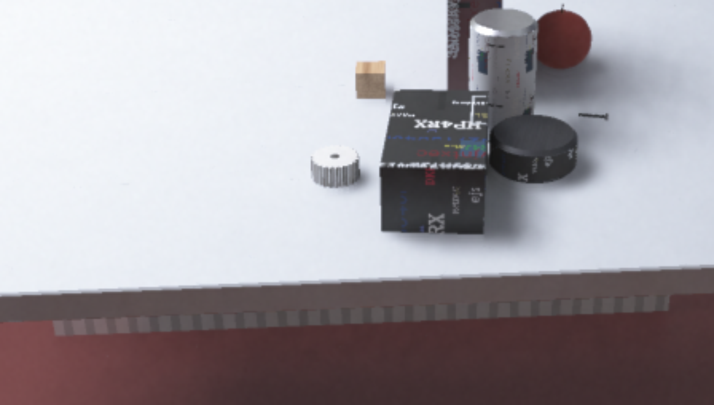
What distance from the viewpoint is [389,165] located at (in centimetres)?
109.9

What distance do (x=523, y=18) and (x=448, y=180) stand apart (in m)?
0.227

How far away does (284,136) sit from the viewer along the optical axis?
1301mm

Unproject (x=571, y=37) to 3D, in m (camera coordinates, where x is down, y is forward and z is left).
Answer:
(-0.181, 1.382, -0.235)

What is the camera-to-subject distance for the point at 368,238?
112.4 cm

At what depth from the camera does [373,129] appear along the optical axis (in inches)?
51.45

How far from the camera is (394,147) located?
1127mm

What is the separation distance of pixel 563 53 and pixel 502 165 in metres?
0.242

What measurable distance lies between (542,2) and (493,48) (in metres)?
0.411

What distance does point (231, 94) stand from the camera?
1.390 m

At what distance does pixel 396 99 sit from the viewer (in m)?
1.211

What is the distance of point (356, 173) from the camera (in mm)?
1208

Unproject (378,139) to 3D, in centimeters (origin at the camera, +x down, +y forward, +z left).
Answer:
(-6.4, 128.8, -2.2)

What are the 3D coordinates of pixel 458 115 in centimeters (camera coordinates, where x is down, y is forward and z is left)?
(-8.1, 117.8, -9.4)

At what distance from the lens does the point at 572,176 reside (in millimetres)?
1209
